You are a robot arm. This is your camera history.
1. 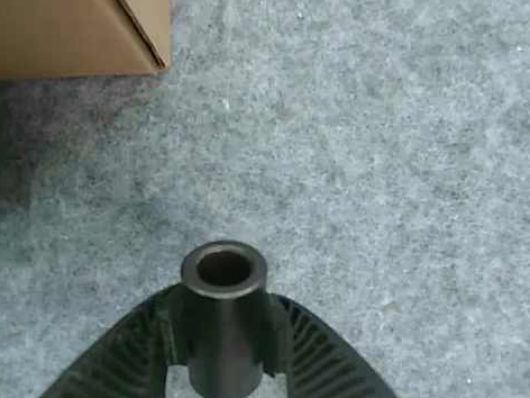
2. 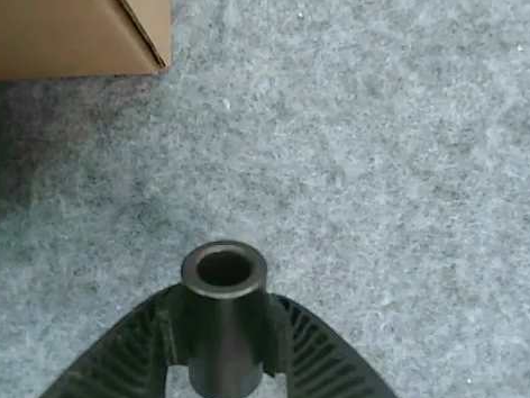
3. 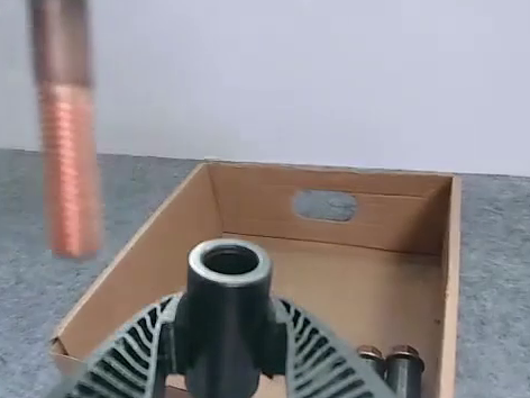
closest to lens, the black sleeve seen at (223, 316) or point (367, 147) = the black sleeve seen at (223, 316)
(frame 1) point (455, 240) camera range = 15.0 centimeters
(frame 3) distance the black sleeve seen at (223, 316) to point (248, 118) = 41.3 centimeters
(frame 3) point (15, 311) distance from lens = 39.3 centimeters
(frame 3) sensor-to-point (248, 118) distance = 51.0 centimeters
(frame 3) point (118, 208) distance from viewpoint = 50.9 centimeters
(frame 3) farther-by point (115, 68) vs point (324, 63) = 8.3 centimeters
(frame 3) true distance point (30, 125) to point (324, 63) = 37.7 centimeters
